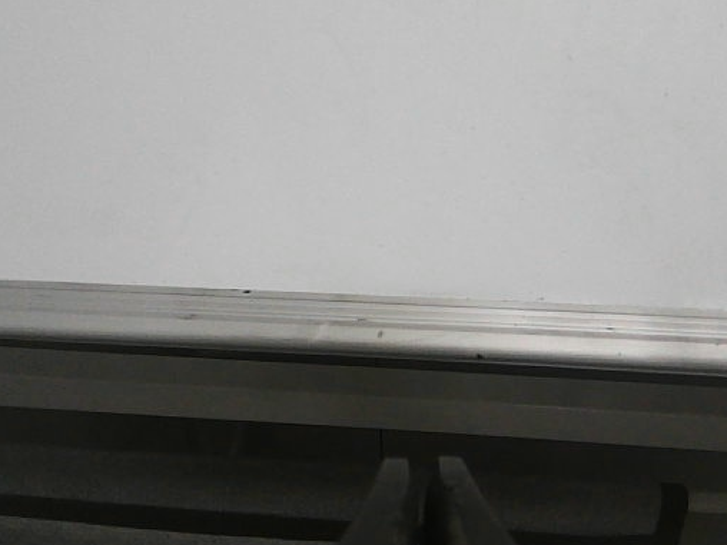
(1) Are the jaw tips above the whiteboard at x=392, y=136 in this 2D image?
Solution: No
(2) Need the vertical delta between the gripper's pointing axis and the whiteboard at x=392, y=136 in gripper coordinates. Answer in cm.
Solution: 4 up
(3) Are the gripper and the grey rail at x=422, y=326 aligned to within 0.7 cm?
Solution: No
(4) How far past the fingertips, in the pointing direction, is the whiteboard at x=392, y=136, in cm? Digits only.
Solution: 15
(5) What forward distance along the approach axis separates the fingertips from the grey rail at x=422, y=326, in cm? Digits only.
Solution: 12
